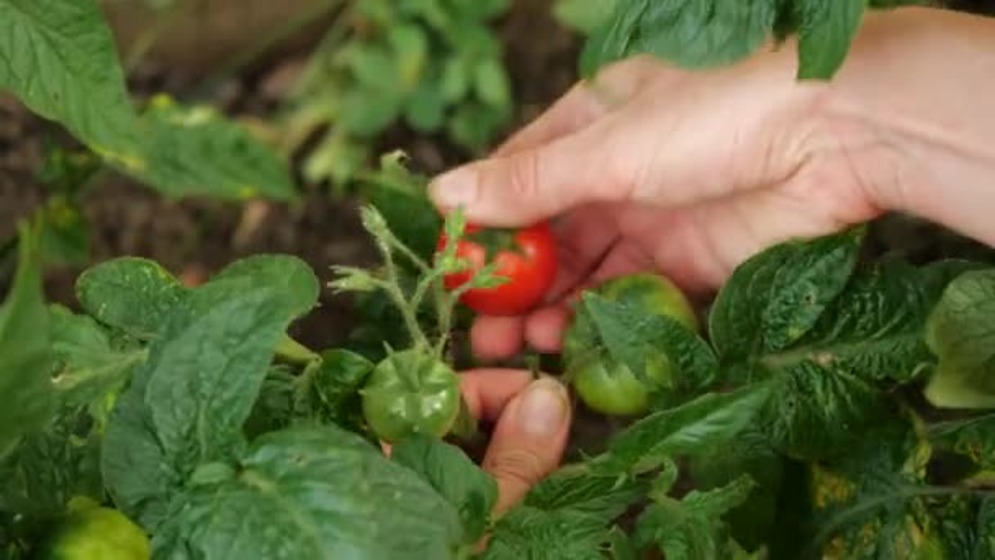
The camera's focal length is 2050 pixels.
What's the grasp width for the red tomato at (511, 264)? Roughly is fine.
4 centimeters
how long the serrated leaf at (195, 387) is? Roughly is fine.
7 centimeters
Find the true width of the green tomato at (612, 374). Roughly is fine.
5 centimeters
